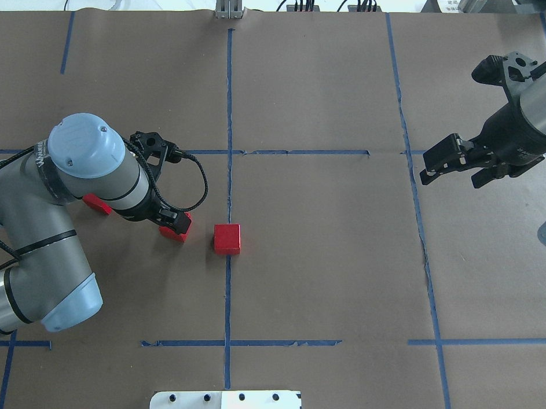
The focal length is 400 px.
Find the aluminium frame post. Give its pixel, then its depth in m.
(228, 5), 0.990 m
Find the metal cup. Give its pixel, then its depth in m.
(470, 2), 1.078 m
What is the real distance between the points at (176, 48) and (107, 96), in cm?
20.9
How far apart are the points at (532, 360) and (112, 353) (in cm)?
78.0
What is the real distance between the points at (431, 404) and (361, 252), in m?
0.292
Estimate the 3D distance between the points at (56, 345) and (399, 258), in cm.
68.4
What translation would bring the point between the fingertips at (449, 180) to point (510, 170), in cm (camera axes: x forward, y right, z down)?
-3.7, 7.0, -1.2
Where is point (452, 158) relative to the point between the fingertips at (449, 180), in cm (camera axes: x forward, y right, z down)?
-8.9, -4.1, -2.6
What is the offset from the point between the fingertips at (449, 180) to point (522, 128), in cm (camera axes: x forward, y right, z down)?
-15.9, 0.2, -5.3
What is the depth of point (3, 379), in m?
0.731
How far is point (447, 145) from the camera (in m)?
0.532
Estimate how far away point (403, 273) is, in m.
0.802
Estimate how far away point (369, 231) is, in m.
0.836
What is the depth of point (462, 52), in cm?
99.6
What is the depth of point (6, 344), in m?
0.751
